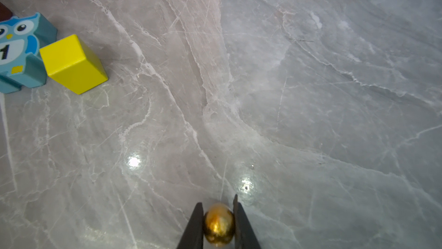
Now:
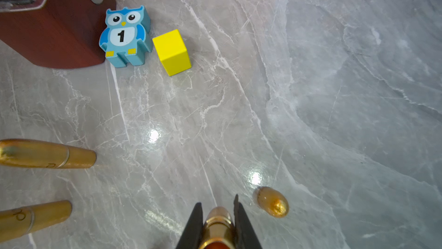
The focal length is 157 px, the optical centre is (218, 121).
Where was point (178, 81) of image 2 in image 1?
[90, 99]
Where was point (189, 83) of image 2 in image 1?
[105, 99]
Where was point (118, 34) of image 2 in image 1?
[1, 50]
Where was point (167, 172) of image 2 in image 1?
[70, 226]
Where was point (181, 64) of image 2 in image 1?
[88, 77]
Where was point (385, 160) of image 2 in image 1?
[345, 155]
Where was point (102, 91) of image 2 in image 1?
out of view
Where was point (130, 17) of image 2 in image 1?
[19, 28]
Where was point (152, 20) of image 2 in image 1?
[59, 30]
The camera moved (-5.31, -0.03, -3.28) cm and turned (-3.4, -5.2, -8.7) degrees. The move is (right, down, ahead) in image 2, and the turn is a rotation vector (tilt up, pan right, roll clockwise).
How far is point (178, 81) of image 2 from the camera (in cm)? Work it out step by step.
Match in image 1: (90, 99)
Lens distortion: small
Corrected for the turn = (90, 99) rotated by (3.4, 5.2, 8.7) degrees = (116, 74)
Disparity in x = 116 - 178 = -62 px
Pixels from centre = 116 - 218 = -102 px
Depth = (focal length * move right - pixels from centre * move ahead) / disparity = (157 * (-5.31) - (-102) * (-3.28)) / (-62) = (-833.67 - 334.56) / (-62) = -1168.23 / (-62) = 18.8 cm
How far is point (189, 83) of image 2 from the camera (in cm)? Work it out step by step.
Match in image 1: (105, 99)
Lens distortion: small
Corrected for the turn = (105, 99) rotated by (3.4, 5.2, 8.7) degrees = (129, 76)
Disparity in x = 129 - 189 = -60 px
Pixels from centre = 129 - 218 = -89 px
Depth = (focal length * move right - pixels from centre * move ahead) / disparity = (157 * (-5.31) - (-89) * (-3.28)) / (-60) = (-833.67 - 291.92) / (-60) = -1125.59 / (-60) = 18.8 cm
